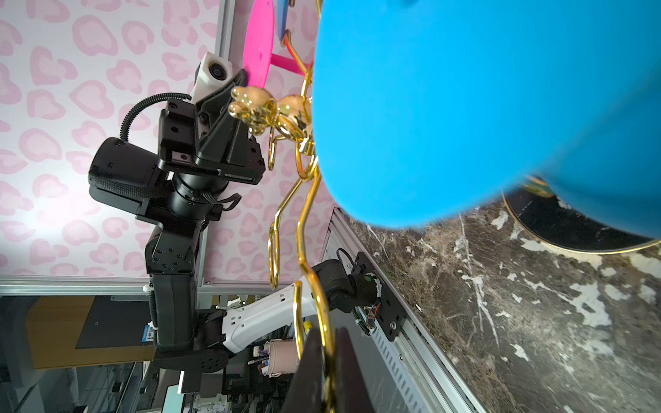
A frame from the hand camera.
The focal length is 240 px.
From the camera's point of view, is pixel [564, 235] more than 7 in away? Answer in JSON.
=> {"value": true}
From the camera's point of view, is pixel [69, 9] more than 9 in away? Answer in JSON.
=> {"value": true}
From the camera's point of view, is pixel [130, 13] more than 30 in away? Answer in JSON.
=> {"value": false}
From the camera's point of view, is pixel [583, 399] more than 5 in away? Answer in JSON.
=> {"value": true}
From the camera's point of view, is pixel [209, 217] more than 20 in away? Answer in JSON.
=> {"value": false}
From the camera's point of view, is pixel [471, 243] more than 8 in away? Answer in JSON.
=> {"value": true}
